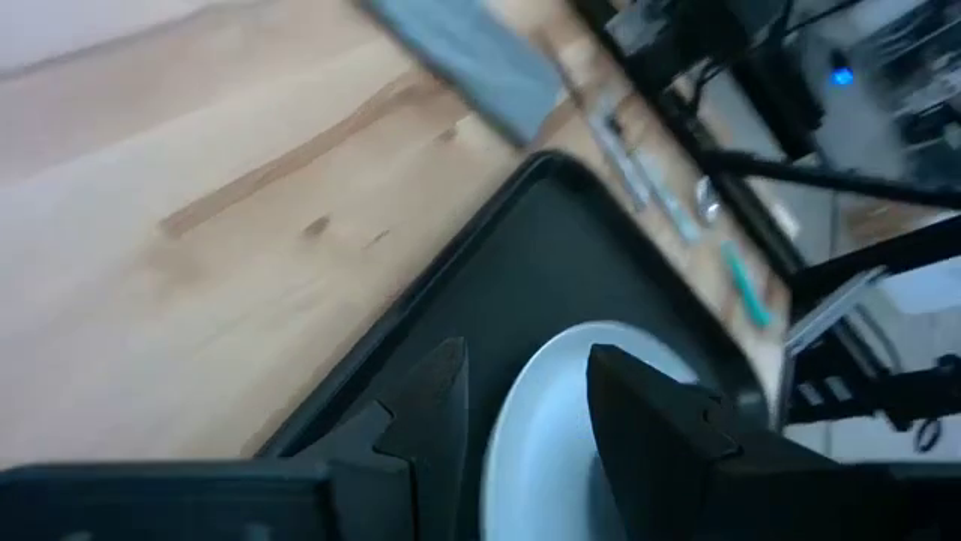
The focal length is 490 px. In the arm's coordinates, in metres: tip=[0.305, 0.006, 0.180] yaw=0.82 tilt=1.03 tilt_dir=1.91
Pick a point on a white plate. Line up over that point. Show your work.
White plate: pixel (545, 493)
Spot straight below the gripper: (279, 461)
Gap right in the picture ≈ 0.167 m
Gap up in the picture ≈ -0.006 m
Picture right, in the arm's axes = (cos(yaw), sin(yaw)) = (cos(0.82), sin(0.82)) = (0.682, 0.731)
Picture up, in the arm's axes = (-sin(yaw), cos(yaw)) = (-0.731, 0.682)
Move = gap right × picture right + gap up × picture up = 0.167 × (0.682, 0.731) + (-0.006) × (-0.731, 0.682) = (0.118, 0.118) m
New position = tip + move = (0.305, 0.006) + (0.118, 0.118) = (0.423, 0.124) m
Length of the move = √(0.118² + 0.118²) = 0.167 m
Lined up before moving (within 0.02 m)? 0.167 ≥ 0.02, so no
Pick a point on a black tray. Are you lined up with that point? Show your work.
Black tray: pixel (551, 265)
Spot straight below the gripper: (279, 461)
Gap right in the picture ≈ 0.181 m
Gap up in the picture ≈ 0.168 m
Picture right, in the arm's axes = (cos(yaw), sin(yaw)) = (cos(0.82), sin(0.82)) = (0.682, 0.731)
Picture up, in the arm's axes = (-sin(yaw), cos(yaw)) = (-0.731, 0.682)
Move = gap right × picture right + gap up × picture up = 0.181 × (0.682, 0.731) + 0.168 × (-0.731, 0.682) = (0.001, 0.247) m
New position = tip + move = (0.305, 0.006) + (0.001, 0.247) = (0.306, 0.253) m
Length of the move = √(0.001² + 0.247²) = 0.247 m
Lined up (within 0.02 m)? 0.247 ≥ 0.02, so no
